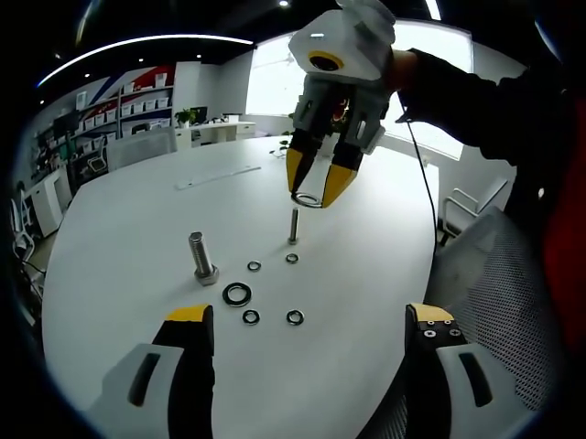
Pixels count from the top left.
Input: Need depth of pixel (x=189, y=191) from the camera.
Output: Approximately 43.6 centimeters.
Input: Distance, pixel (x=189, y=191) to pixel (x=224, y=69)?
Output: Approximately 531.4 centimeters.
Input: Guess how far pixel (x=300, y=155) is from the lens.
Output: Approximately 18.3 centimeters.
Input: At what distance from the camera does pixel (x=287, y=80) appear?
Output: Approximately 301.5 centimeters.
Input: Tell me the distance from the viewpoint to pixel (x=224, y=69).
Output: Approximately 357.1 centimeters.
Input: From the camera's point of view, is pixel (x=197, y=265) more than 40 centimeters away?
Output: No.
